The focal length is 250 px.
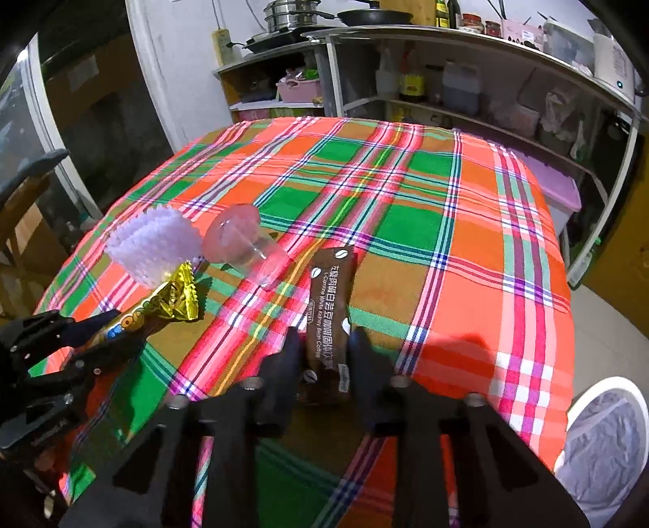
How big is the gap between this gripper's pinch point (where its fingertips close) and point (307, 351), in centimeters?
1.6

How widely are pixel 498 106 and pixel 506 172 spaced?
0.800 meters

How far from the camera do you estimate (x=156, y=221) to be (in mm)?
136

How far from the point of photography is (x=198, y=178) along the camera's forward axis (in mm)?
291

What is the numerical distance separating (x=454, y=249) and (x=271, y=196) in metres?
0.164

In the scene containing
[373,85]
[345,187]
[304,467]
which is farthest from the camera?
[373,85]

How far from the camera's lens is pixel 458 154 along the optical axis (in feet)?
0.754

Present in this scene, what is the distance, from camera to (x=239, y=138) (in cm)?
36.7

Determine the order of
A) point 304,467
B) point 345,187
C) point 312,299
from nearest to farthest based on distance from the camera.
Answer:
point 304,467, point 312,299, point 345,187

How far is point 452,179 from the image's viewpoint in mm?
203

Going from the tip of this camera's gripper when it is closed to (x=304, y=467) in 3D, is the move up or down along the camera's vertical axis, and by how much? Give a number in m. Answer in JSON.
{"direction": "down", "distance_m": 0.052}

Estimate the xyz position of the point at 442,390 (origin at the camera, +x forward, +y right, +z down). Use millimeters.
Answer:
(99, 56, 55)

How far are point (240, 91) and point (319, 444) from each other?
1531 millimetres

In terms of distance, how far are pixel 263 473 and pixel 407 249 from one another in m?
0.156

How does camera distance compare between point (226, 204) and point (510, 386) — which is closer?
point (510, 386)

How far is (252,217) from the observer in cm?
15.3

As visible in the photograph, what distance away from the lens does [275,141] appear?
1.020ft

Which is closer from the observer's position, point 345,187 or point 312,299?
point 312,299

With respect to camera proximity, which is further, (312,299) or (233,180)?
(233,180)

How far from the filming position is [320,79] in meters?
0.708

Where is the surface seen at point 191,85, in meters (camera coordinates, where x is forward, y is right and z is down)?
(0.876, -0.680, -0.967)

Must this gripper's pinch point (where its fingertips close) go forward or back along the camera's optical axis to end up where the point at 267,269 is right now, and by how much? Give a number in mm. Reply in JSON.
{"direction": "forward", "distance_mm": 29}

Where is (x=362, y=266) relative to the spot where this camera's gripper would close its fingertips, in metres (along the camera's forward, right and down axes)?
(0.026, 0.023, -0.041)

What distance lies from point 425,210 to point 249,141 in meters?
0.300

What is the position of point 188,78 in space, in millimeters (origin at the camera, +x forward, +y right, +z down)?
(841, -687, -995)

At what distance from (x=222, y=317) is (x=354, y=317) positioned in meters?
0.081

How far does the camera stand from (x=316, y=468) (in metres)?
0.087
